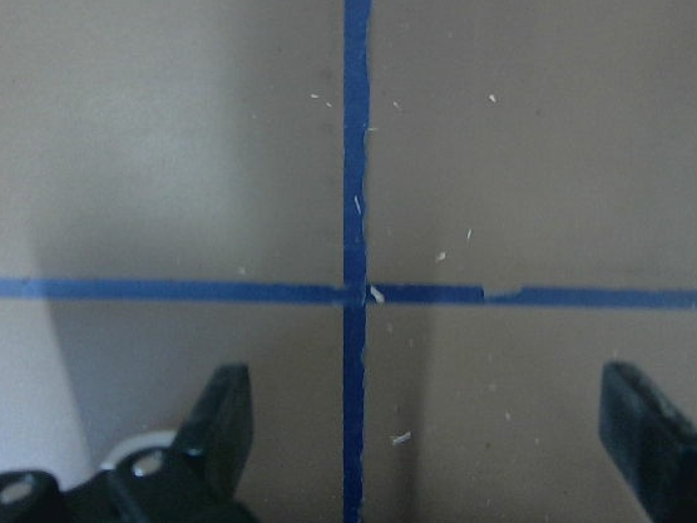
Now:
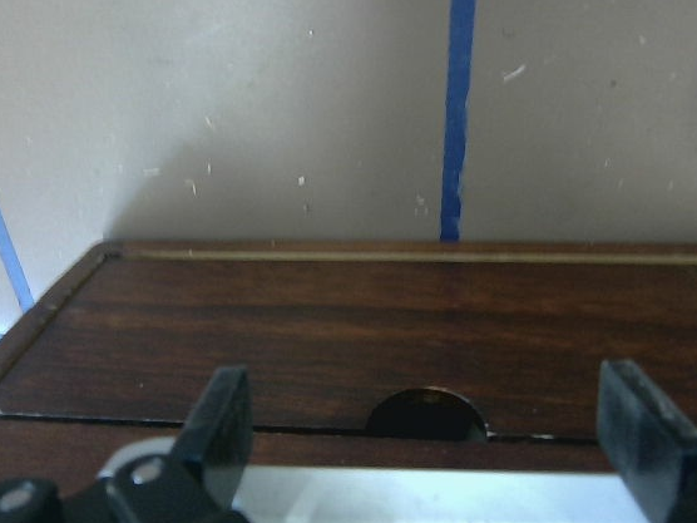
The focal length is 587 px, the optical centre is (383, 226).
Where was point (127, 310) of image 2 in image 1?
out of view
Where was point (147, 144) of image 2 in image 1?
hidden
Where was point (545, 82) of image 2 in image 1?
[430, 445]
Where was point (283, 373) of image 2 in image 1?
out of view
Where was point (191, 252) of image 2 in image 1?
out of view
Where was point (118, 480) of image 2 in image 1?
on the gripper
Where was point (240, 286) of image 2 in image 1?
out of view
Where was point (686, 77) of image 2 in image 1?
[550, 443]
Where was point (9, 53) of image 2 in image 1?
out of view
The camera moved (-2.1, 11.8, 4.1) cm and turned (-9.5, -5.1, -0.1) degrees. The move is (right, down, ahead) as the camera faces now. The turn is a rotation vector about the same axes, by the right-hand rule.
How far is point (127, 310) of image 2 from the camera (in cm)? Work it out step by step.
Match in image 1: out of view, so can't triangulate
Depth ≈ 25.6 cm
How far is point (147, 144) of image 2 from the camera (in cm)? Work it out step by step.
Match in image 1: hidden, so can't triangulate
Depth ≈ 27.8 cm
